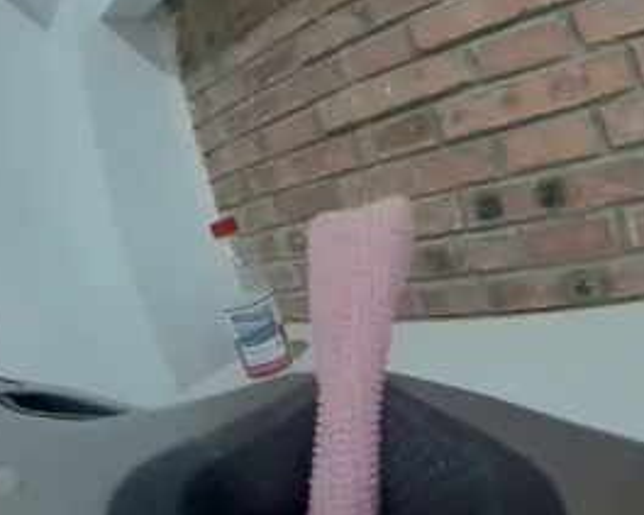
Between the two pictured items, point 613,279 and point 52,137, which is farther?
point 52,137

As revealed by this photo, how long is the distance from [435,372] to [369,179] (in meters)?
0.28

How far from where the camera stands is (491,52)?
0.36m

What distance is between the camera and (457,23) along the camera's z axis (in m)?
0.38

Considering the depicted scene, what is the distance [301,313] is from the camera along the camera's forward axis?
0.68 meters

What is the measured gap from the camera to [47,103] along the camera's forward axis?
2.002 feet

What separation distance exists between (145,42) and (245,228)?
17.15 inches

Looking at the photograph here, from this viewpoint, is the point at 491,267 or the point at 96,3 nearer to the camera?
the point at 491,267

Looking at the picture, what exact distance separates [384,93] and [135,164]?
1.533ft

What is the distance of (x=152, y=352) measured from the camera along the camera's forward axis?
0.64 meters

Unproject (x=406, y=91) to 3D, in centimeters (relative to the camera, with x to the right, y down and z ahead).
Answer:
(11.0, -21.7, 44.3)

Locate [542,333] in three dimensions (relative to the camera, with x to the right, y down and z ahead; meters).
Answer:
(0.255, 0.095, 0.390)

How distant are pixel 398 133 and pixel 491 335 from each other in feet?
0.95

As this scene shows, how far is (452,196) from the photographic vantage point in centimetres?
45.4

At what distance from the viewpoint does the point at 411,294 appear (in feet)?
1.76

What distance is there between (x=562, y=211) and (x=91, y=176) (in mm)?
738

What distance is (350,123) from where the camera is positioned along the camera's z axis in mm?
506

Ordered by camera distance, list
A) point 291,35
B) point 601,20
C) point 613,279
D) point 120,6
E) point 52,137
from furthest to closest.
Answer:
point 52,137 > point 120,6 > point 291,35 > point 613,279 > point 601,20

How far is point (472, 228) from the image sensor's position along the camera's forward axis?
0.45 metres

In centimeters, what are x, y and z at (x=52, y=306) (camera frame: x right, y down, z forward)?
(-45.7, 9.4, 56.5)

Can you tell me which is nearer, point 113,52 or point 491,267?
point 491,267

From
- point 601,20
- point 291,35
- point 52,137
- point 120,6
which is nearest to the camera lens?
point 601,20

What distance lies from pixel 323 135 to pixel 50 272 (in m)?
0.53
